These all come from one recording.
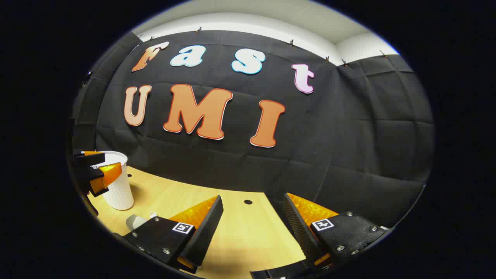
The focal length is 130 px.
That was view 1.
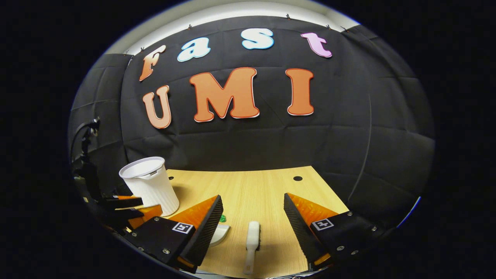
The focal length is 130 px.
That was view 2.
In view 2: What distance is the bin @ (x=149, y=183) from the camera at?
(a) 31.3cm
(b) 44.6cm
(a)
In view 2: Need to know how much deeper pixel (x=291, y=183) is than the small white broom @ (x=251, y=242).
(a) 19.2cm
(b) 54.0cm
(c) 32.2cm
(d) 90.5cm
(c)
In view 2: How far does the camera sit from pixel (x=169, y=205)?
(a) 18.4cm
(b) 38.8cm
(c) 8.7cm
(b)
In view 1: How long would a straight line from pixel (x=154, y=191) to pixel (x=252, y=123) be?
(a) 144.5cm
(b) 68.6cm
(b)
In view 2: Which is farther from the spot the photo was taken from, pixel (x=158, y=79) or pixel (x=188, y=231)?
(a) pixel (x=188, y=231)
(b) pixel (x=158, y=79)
(b)
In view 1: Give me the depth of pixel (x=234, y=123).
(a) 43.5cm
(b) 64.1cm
(b)
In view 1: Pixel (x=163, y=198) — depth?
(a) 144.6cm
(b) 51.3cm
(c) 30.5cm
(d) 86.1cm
(b)
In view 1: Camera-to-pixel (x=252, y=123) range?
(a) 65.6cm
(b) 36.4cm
(a)
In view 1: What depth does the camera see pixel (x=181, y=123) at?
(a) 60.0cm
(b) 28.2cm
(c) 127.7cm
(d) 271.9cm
(a)
